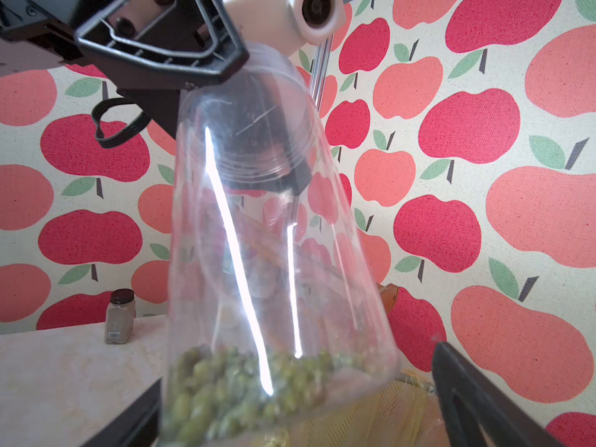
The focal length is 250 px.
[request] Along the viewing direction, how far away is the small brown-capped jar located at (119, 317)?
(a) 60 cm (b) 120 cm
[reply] a
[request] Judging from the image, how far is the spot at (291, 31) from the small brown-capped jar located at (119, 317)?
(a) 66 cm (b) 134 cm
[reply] a
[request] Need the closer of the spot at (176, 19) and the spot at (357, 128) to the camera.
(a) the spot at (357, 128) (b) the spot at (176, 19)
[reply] b
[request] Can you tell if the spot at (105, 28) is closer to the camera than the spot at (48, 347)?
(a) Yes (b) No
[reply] a
